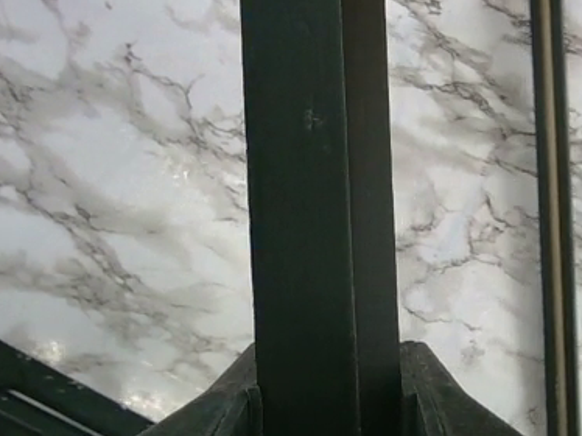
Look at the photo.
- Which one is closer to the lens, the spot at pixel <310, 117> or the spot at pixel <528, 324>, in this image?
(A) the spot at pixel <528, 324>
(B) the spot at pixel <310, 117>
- (B)
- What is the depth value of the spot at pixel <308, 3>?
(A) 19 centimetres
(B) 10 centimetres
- (B)
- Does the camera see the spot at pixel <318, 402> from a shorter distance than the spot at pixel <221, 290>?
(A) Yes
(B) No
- (A)
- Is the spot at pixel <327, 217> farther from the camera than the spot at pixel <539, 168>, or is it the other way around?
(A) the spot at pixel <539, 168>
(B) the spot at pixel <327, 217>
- (A)
